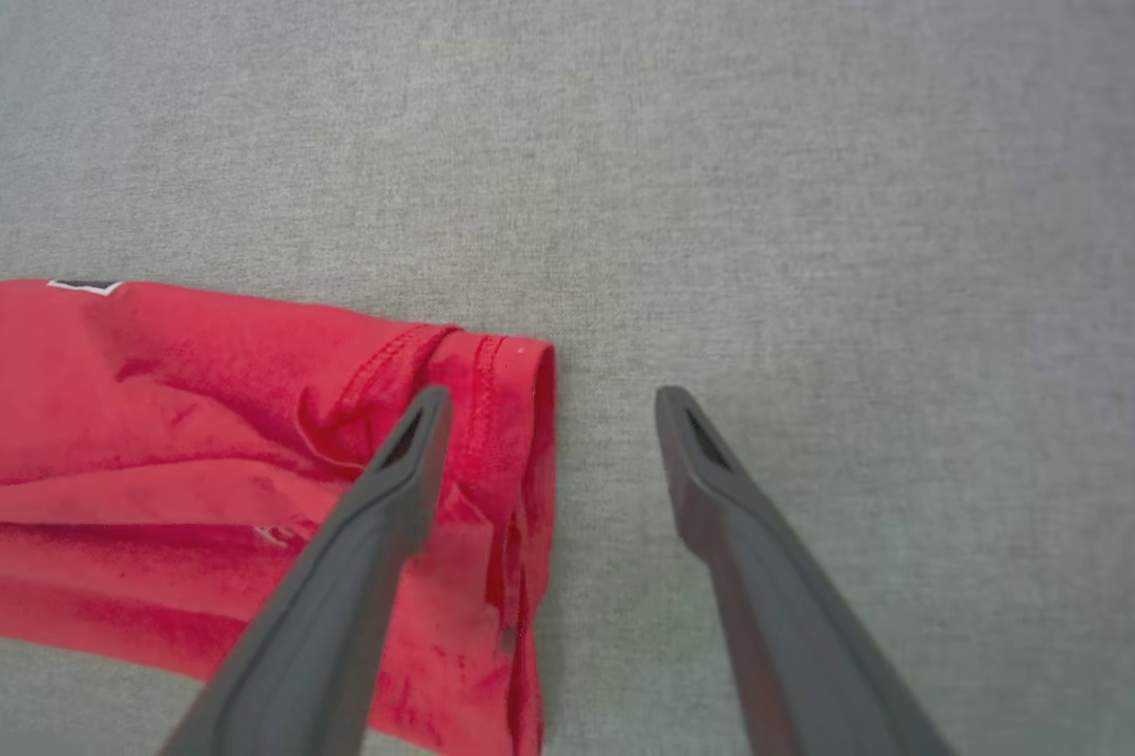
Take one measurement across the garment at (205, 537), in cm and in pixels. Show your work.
Actual span ≈ 11.9 cm
Edge pixels: (187, 673), (238, 297)
Apparent span = √((238 − 187)² + (673 − 297)²) = 379 px
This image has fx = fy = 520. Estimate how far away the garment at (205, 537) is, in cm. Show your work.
Depth = focal length × actual span ÷ apparent span = 520 × 11.9 ÷ 379 = 16.3 cm
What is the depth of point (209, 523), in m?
0.15
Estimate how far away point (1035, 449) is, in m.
0.13
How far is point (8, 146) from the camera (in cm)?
22.0
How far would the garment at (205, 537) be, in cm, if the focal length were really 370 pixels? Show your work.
Depth = focal length × actual span ÷ apparent span = 370 × 11.9 ÷ 379 = 11.6 cm
